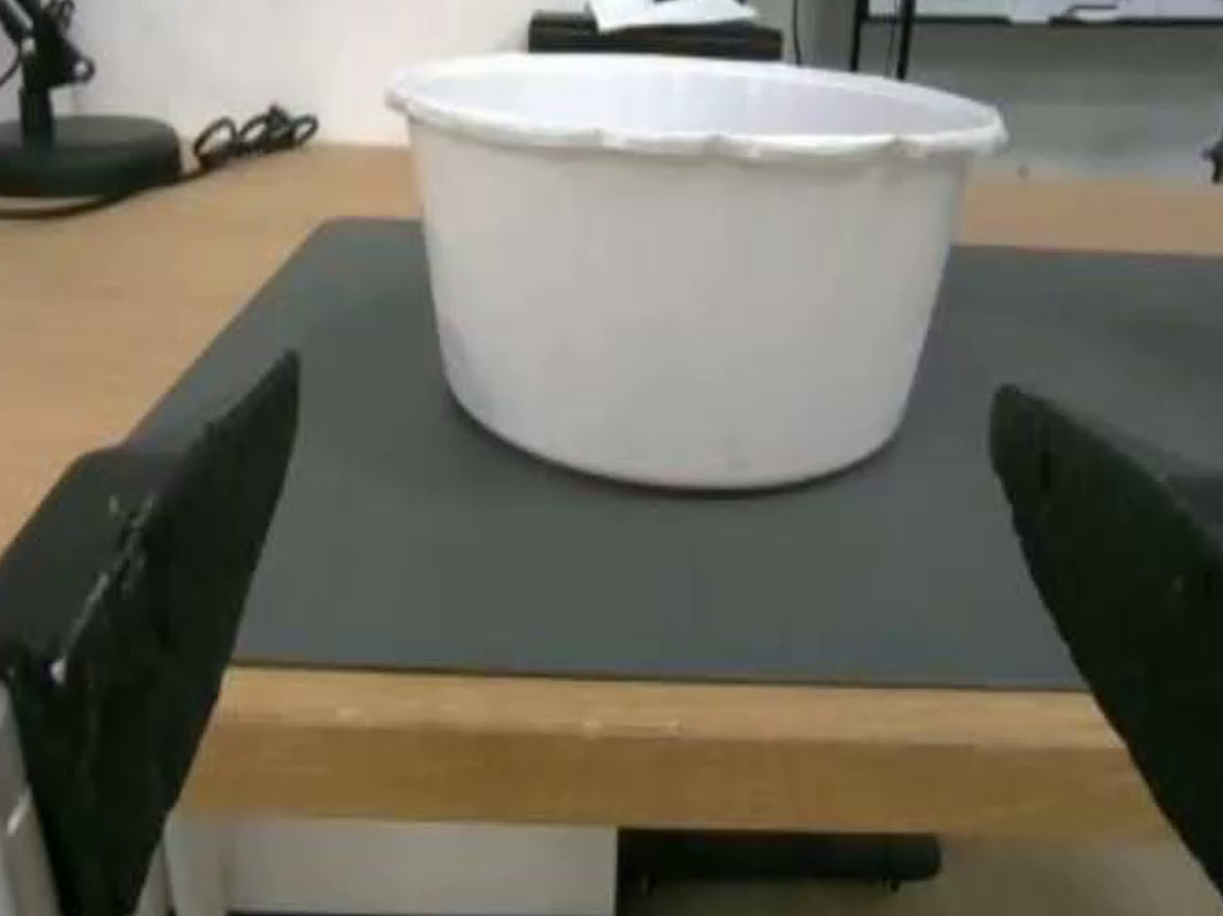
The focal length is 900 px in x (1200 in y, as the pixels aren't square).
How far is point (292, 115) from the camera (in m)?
0.842
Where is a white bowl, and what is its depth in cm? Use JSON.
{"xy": [686, 253], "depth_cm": 27.2}
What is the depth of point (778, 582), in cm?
28.2
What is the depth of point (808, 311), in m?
0.289
